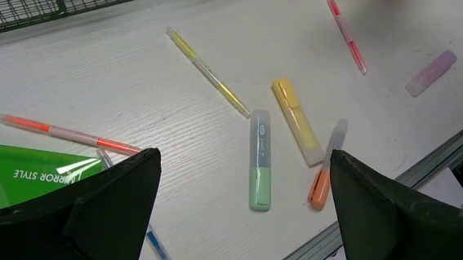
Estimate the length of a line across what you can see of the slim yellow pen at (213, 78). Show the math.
Real size ≈ 15.4 cm
Edge pixels: (167, 29), (249, 117)
Size in the image = √((249 - 167)² + (117 - 29)²) = 120 px
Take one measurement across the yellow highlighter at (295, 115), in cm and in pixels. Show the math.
Real size ≈ 11.7 cm
Edge pixels: (278, 79), (317, 163)
Size in the image = √((317 - 278)² + (163 - 79)²) = 93 px
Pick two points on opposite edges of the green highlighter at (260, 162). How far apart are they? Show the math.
Real size ≈ 11.9 cm
Edge pixels: (260, 110), (260, 210)
Size in the image = 210 - 110 = 100 px
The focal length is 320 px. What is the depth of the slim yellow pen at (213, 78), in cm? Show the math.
Distance from the camera = focal length · real size / size in the image = 320 · 15.4 / 120 = 41.1 cm
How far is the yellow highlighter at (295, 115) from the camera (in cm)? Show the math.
Distance from the camera = focal length · real size / size in the image = 320 · 11.7 / 93 = 40.3 cm
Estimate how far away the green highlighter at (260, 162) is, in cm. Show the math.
Distance from the camera = focal length · real size / size in the image = 320 · 11.9 / 100 = 38.1 cm
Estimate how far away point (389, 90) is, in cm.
47.6
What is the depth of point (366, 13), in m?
0.52
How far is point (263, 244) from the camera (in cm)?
34.7
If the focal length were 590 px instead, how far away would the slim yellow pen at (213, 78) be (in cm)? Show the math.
Distance from the camera = focal length · real size / size in the image = 590 · 15.4 / 120 = 75.7 cm
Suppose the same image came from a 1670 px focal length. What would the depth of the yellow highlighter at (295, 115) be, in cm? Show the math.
Distance from the camera = focal length · real size / size in the image = 1670 · 11.7 / 93 = 210.1 cm
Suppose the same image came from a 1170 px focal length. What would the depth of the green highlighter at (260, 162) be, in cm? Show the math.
Distance from the camera = focal length · real size / size in the image = 1170 · 11.9 / 100 = 139.2 cm
